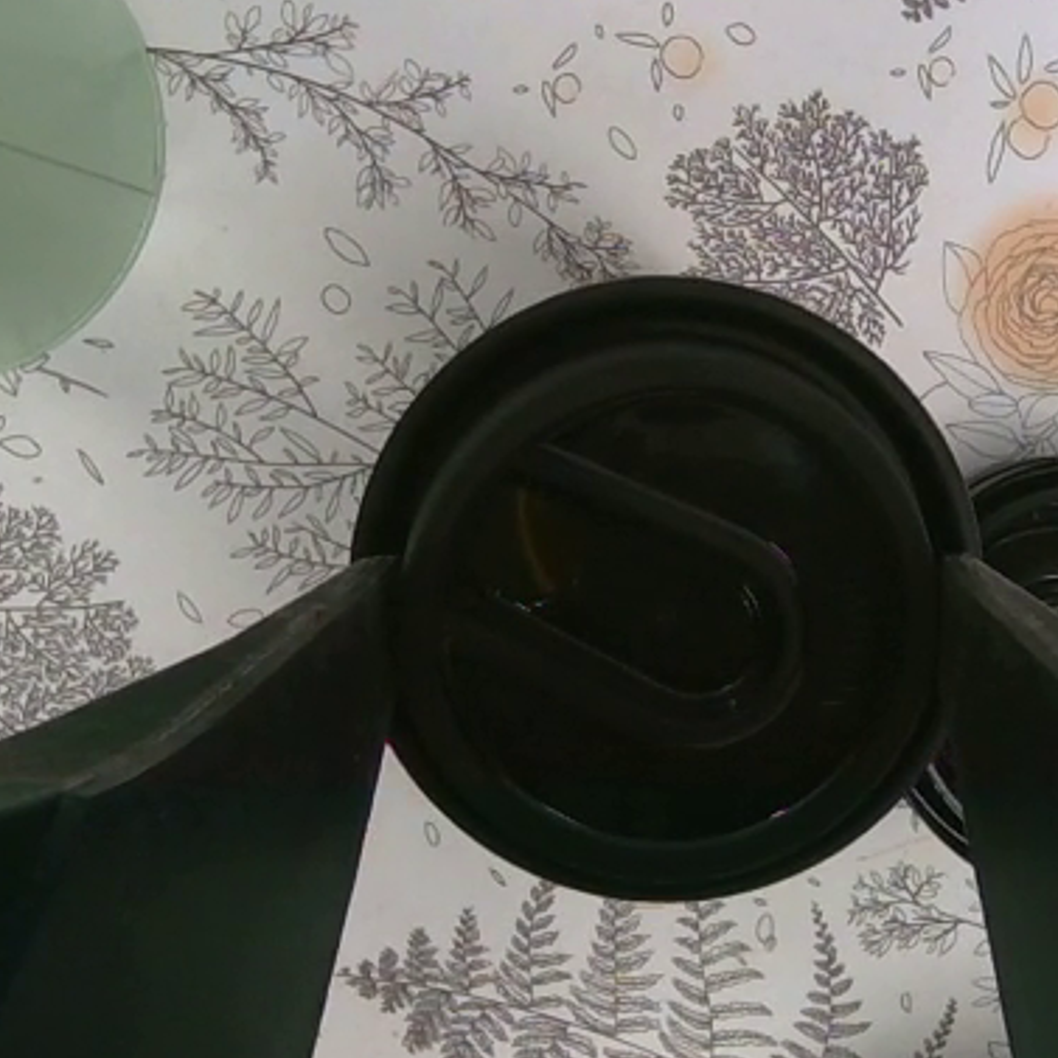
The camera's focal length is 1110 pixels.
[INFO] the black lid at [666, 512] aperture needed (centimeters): 8.1
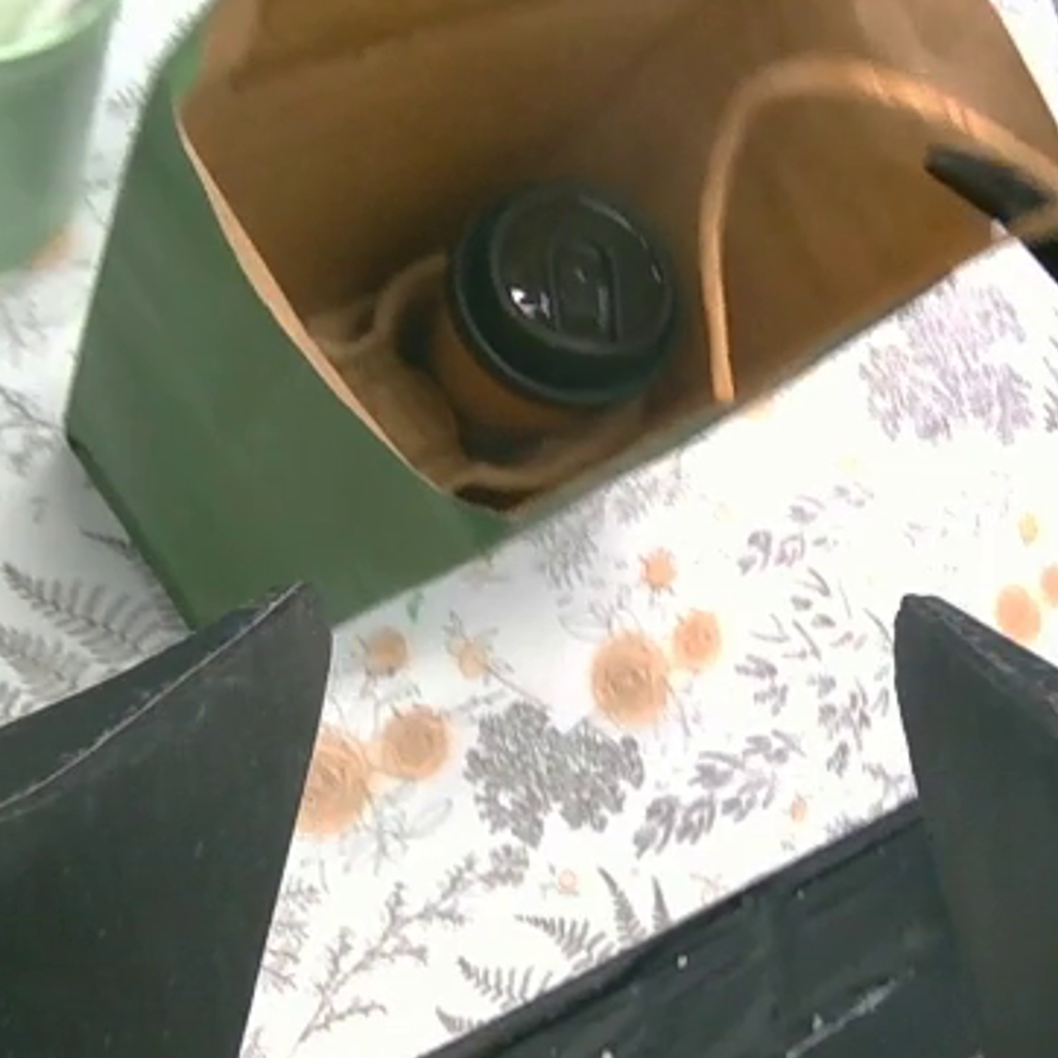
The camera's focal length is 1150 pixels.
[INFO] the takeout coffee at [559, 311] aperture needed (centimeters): 9.4
